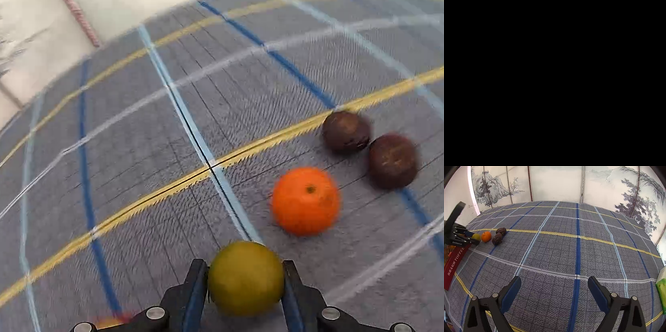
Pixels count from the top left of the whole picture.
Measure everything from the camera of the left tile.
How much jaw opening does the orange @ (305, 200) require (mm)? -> 38
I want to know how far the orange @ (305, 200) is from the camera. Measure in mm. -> 118
